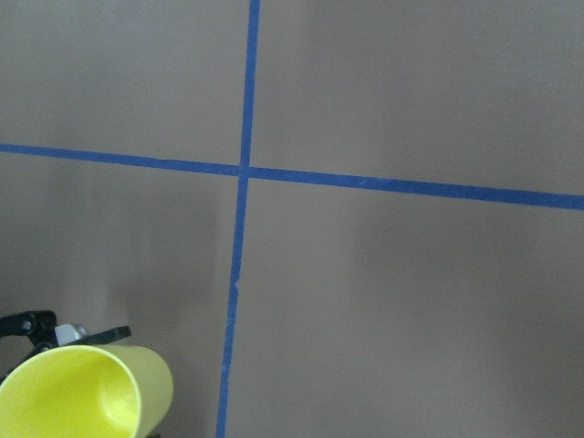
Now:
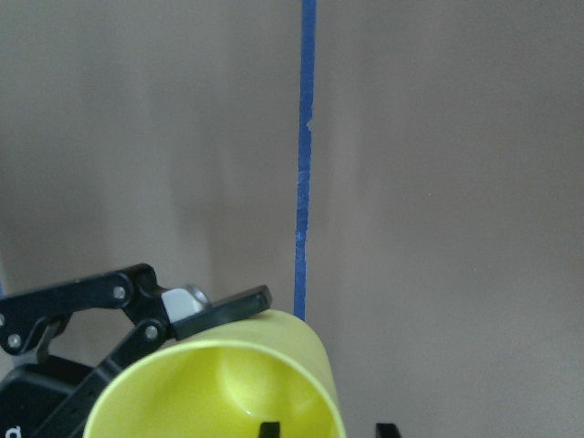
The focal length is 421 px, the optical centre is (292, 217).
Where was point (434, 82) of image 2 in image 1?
[320, 268]
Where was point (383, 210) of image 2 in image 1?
[286, 354]
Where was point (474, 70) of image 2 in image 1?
[345, 264]
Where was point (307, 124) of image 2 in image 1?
[235, 283]
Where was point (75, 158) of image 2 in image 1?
[56, 283]
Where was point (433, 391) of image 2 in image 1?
out of view
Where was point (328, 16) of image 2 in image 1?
[253, 213]
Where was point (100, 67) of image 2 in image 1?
[89, 219]
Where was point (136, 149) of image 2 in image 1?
[107, 283]
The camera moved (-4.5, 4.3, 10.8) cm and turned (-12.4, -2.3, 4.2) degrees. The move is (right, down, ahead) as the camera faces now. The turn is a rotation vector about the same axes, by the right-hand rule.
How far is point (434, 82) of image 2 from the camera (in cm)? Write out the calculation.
In image 1: (320, 268)
Lens distortion: small
With the camera's turn undone = (320, 268) rotated by (12.4, 2.3, -4.2) degrees = (337, 174)
Parallax in x = 337 − 434 = -97 px
Pixels from centre = 337 − 292 = 45 px
Depth = (focal length × move right − pixels from centre × move ahead) ÷ parallax = (421 × (-4.5) − 45 × 10.8) ÷ (-97) = (-1894.5 − 486) ÷ (-97) = -2380.5 ÷ (-97) = 24.5 cm
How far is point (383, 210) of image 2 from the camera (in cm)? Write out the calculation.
In image 1: (286, 354)
Lens distortion: small
With the camera's turn undone = (286, 354) rotated by (12.4, 2.3, -4.2) degrees = (309, 258)
Parallax in x = 309 − 383 = -74 px
Pixels from centre = 309 − 292 = 17 px
Depth = (focal length × move right − pixels from centre × move ahead) ÷ parallax = (421 × (-4.5) − 17 × 10.8) ÷ (-74) = (-1894.5 − 183.6) ÷ (-74) = -2078.1 ÷ (-74) = 28.1 cm
